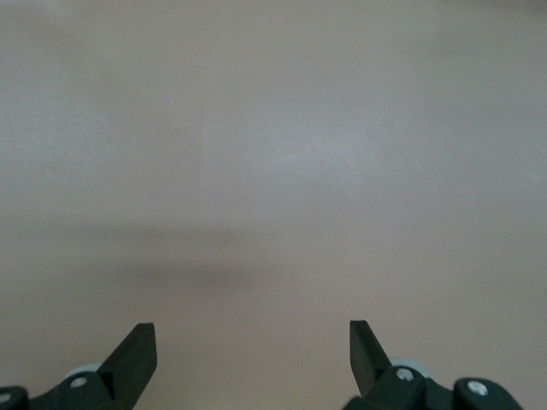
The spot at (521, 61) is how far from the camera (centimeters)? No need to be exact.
63
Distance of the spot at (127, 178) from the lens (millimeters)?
630
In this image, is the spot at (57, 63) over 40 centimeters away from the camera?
yes
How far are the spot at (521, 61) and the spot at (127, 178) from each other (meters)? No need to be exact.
0.79
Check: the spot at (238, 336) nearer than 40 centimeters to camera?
no
